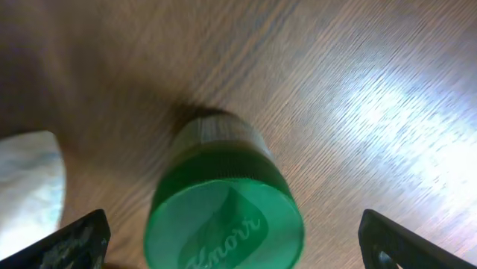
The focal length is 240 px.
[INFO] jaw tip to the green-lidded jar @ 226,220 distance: 0.4 centimeters
